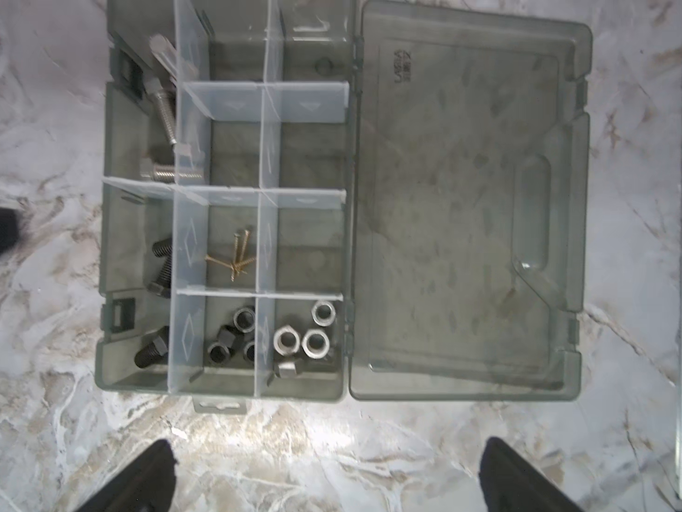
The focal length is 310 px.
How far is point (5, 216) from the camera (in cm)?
12.0
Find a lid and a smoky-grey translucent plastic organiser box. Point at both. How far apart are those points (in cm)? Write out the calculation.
Lid: at (472, 161), depth: about 28.1 cm
Smoky-grey translucent plastic organiser box: at (386, 138), depth: about 28.4 cm
Gap across the image: about 8.0 cm
Depth gap = 28.4 - 28.1 = 0.3 cm
Straight-line distance = sqrt(gap across the image^2 + depth gap^2) = sqrt(8.0^2 + 0.3^2) = 8.0 cm
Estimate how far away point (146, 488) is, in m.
0.080
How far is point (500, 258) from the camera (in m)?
0.281
